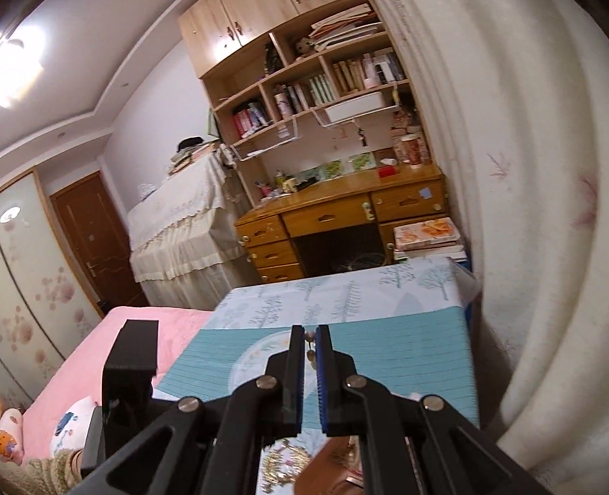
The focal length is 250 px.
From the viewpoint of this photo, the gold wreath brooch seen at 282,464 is two hundred forty-seven millimetres away.
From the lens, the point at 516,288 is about three hundred seven millimetres away.
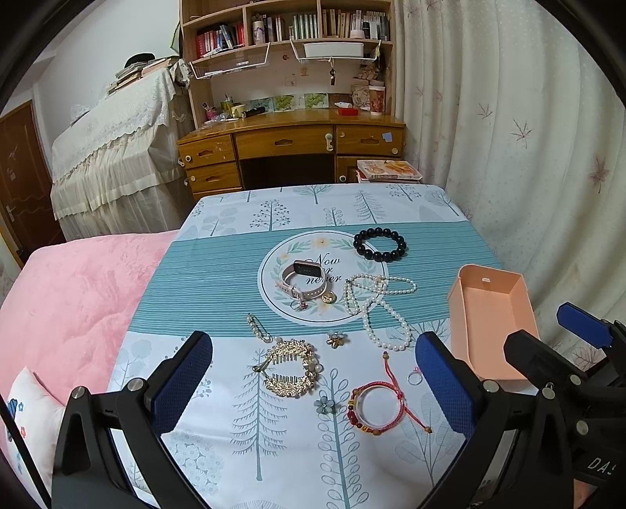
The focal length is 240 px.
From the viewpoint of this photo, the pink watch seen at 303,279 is three hundred sixty-seven millimetres away.
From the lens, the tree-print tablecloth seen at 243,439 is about two hundred three millimetres away.
